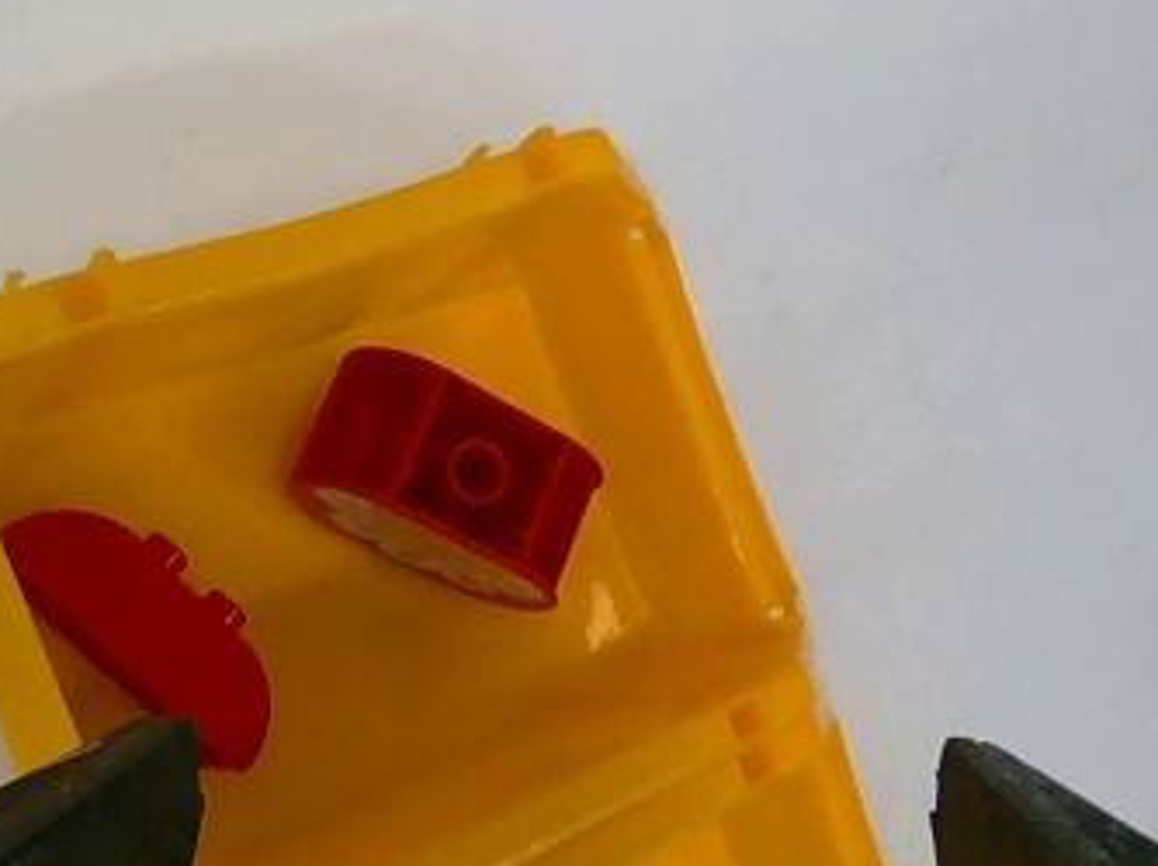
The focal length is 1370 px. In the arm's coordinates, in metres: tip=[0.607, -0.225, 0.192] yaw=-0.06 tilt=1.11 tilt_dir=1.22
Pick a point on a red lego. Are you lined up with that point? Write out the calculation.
Red lego: pixel (417, 462)
Where the gripper would land if it went straight down: (248, 784)
Offset right in the image ≈ 0.029 m
Offset up in the image ≈ 0.065 m
Image right, in the arm's axes = (cos(yaw), sin(yaw)) = (cos(-0.06), sin(-0.06)) = (0.998, -0.060)
Image up, in the arm's axes = (-sin(yaw), cos(yaw)) = (0.060, 0.998)
Move = offset right * image right + offset up * image up = 0.029 * (0.998, -0.060) + 0.065 * (0.060, 0.998) = (0.033, 0.063) m
New position = tip + move = (0.607, -0.225) + (0.033, 0.063) = (0.640, -0.162) m
Distance to move = sqrt(0.033^2 + 0.063^2) = 0.071 m
Lined up (within 0.02 m)? 0.071 >= 0.02, so no
